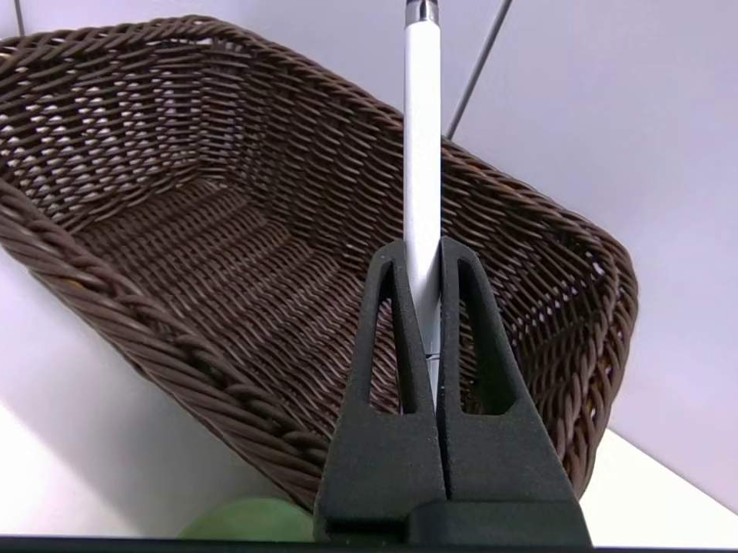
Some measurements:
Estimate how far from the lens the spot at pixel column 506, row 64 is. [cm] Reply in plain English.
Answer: 26.8 centimetres or so.
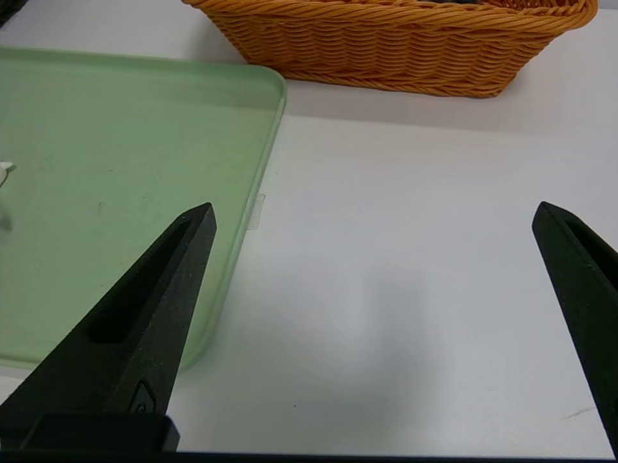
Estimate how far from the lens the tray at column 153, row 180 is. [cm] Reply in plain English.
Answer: 31.2 centimetres or so.
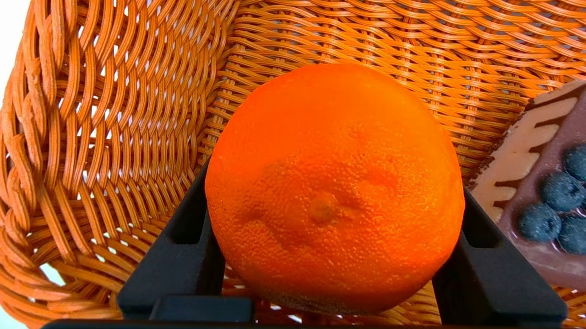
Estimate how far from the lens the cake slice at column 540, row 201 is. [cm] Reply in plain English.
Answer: 11.9 centimetres or so.
